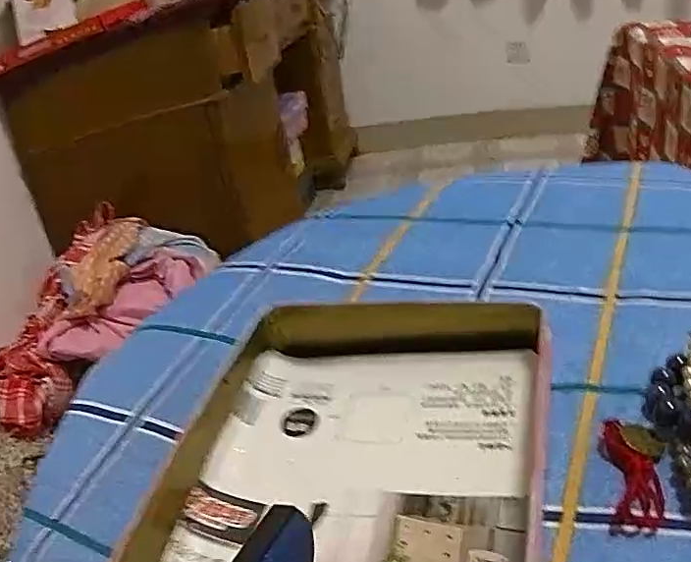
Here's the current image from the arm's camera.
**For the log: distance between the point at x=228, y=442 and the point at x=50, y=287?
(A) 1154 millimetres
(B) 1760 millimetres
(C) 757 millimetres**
A

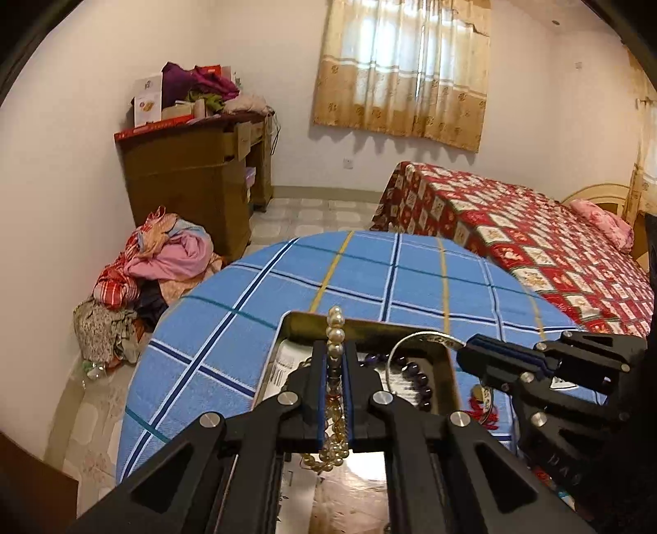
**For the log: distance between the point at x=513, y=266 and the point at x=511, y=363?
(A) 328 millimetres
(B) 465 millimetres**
B

